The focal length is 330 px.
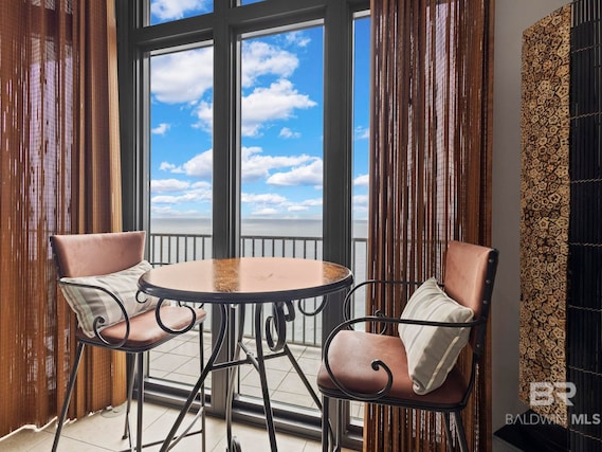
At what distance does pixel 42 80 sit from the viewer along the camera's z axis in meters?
1.91

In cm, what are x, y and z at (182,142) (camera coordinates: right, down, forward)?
(-129, -91, 358)

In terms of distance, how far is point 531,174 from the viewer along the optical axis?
137 cm

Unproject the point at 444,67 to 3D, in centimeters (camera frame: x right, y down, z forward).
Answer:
(69, -76, 158)

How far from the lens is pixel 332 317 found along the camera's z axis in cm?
185

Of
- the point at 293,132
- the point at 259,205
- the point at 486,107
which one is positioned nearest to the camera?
the point at 486,107

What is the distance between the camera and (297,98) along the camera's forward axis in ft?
12.3

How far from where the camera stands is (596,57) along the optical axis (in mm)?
1181

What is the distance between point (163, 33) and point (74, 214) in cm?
129

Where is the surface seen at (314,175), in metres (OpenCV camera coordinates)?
(0.09, -0.32, 2.09)

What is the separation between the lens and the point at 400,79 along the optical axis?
165 cm

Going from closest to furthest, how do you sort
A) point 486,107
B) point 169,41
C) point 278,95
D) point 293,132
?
point 486,107 → point 169,41 → point 278,95 → point 293,132

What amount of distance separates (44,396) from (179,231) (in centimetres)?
238

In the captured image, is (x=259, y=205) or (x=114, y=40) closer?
(x=114, y=40)

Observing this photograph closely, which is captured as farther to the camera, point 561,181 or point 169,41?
point 169,41

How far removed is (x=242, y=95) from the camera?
2115 millimetres

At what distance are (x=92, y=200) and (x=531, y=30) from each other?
243 cm

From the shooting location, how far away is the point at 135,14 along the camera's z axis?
2229 millimetres

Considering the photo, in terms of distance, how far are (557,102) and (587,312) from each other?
79 centimetres

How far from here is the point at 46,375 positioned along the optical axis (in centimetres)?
194

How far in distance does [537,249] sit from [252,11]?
1.94 meters

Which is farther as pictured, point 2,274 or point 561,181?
point 2,274

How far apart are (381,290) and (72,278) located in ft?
4.80
